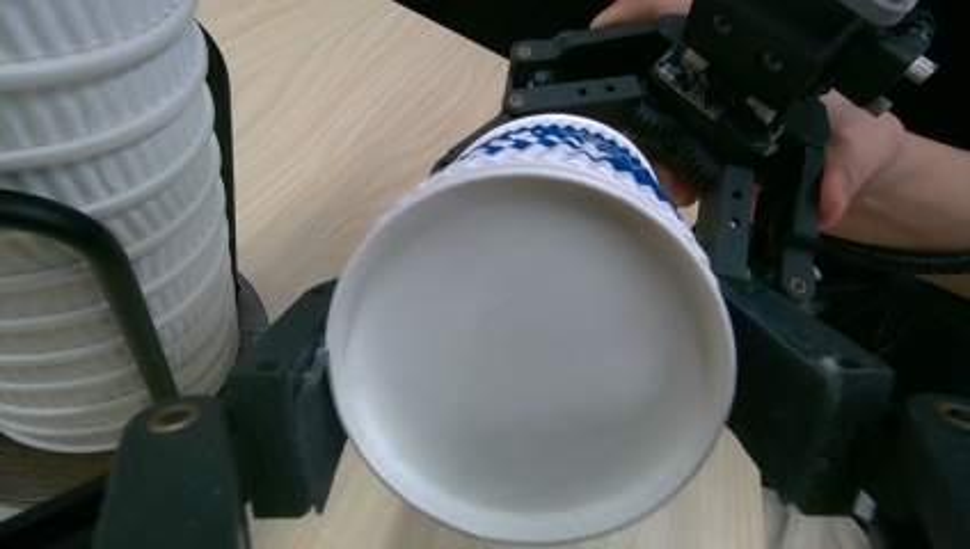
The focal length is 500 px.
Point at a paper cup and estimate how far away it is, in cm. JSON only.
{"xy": [529, 341], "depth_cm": 7.7}
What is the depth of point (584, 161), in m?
0.076
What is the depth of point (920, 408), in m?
0.060
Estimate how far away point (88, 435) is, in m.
0.151
